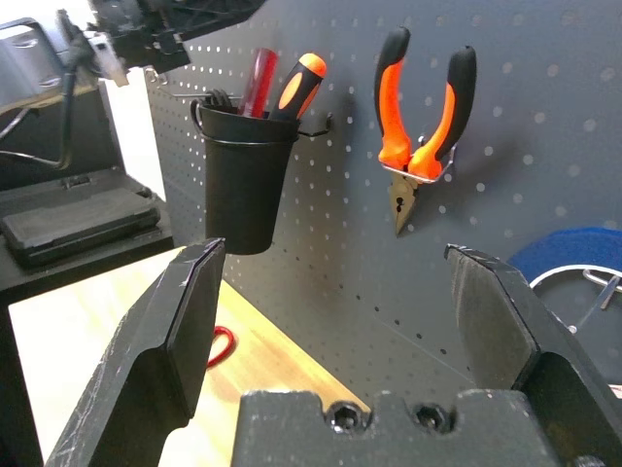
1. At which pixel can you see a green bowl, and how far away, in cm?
No green bowl in view.
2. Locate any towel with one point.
No towel in this image.
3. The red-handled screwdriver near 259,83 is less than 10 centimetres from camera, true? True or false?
False.
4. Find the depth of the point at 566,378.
Approx. 7.4 centimetres.
